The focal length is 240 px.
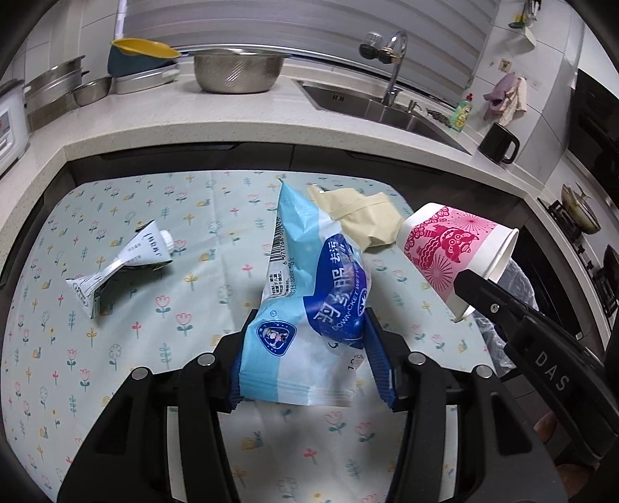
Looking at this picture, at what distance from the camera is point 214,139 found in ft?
1.183

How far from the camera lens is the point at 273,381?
86mm

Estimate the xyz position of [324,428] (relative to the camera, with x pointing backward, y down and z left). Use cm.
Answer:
(-16.1, 15.0, -1.2)

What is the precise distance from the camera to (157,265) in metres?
0.198

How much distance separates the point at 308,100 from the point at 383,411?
631 mm

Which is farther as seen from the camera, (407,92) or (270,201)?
(407,92)

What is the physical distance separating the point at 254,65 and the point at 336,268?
549 mm

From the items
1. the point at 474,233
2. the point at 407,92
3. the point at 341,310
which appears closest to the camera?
the point at 341,310

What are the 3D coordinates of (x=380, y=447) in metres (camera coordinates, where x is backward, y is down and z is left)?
(-0.152, 0.175, -0.063)

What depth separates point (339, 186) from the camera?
39.3cm

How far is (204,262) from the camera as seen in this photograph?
0.801 feet

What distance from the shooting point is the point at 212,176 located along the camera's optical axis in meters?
0.345

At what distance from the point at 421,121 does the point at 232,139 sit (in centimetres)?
81.6

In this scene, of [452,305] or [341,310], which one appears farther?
[452,305]

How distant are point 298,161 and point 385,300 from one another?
0.324 meters

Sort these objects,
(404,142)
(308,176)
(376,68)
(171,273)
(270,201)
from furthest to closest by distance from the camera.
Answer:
1. (376,68)
2. (404,142)
3. (308,176)
4. (270,201)
5. (171,273)

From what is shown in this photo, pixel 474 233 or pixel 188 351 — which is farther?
pixel 188 351

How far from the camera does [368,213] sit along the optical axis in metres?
0.273

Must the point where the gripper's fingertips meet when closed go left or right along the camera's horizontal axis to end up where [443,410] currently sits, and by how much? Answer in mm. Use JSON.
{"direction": "right", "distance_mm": 38}

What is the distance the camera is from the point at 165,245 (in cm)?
19.9

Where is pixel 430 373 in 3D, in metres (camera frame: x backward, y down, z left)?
(-0.066, 0.042, -0.041)

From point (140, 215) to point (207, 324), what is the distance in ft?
0.637

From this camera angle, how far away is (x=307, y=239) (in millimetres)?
120

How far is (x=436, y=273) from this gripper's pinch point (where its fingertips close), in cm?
9.6

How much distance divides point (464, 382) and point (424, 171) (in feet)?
1.922

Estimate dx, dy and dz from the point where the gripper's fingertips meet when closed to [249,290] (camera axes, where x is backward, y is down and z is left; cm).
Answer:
(-10.3, 0.6, 6.2)

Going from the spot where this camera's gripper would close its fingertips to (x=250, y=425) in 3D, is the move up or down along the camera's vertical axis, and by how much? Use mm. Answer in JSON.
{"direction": "down", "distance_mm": 107}
